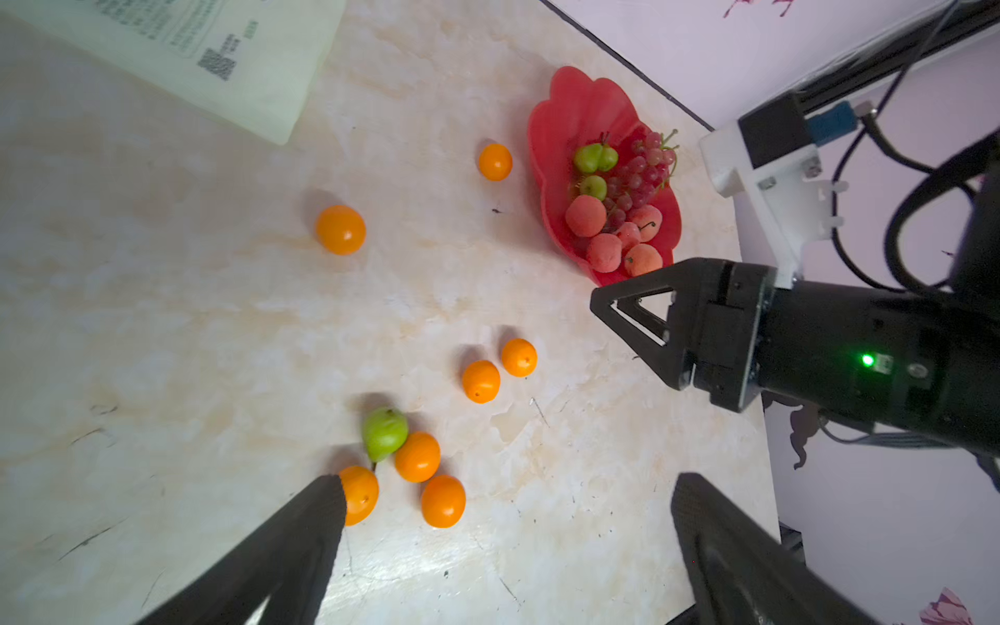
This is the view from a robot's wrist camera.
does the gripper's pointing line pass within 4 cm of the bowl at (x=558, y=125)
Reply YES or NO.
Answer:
NO
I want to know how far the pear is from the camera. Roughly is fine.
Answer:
Estimated at 23 cm.
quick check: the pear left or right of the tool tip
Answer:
Left.
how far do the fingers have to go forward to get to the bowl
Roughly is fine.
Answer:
Something like 38 cm.
